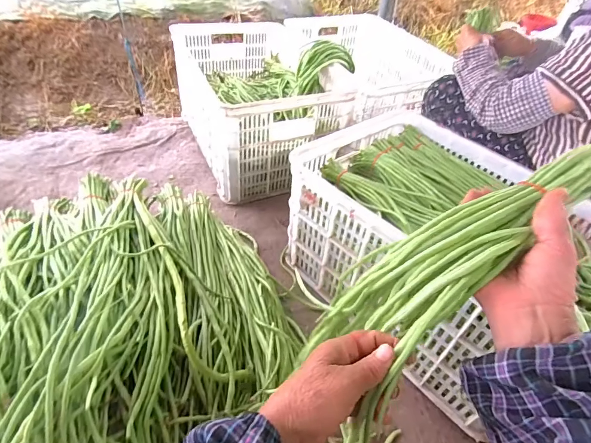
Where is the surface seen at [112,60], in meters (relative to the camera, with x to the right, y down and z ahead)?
(-1.245, -1.095, 2.391)

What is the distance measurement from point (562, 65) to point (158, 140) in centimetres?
115.0

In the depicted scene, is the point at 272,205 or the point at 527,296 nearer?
the point at 527,296

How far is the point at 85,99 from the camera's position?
7.666 ft

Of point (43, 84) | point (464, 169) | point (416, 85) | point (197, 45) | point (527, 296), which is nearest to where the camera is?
point (527, 296)

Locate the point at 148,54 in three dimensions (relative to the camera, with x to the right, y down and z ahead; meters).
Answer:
(-1.042, -1.182, 2.499)

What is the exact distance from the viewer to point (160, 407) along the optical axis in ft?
1.754

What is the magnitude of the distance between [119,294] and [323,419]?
46.5 centimetres

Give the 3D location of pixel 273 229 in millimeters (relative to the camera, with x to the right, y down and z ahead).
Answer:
(-62, 23, 1002)

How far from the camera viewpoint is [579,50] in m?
0.626

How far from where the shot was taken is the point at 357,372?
27.2cm

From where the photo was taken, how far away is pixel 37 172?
1.084m

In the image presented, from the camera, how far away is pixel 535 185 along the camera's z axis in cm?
31.8

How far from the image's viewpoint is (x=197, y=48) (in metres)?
1.227

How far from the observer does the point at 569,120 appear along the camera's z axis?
699 mm

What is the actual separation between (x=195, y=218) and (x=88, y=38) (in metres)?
2.232

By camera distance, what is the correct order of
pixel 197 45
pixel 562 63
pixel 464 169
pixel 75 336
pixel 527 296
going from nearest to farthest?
pixel 527 296 → pixel 75 336 → pixel 562 63 → pixel 464 169 → pixel 197 45

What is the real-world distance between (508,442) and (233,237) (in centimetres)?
67.0

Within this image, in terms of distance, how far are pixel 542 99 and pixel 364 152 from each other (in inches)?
14.06

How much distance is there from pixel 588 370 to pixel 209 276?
25.02 inches

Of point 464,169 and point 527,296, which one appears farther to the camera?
point 464,169

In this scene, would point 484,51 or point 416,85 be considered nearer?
point 484,51

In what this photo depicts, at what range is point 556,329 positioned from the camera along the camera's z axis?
0.264 meters
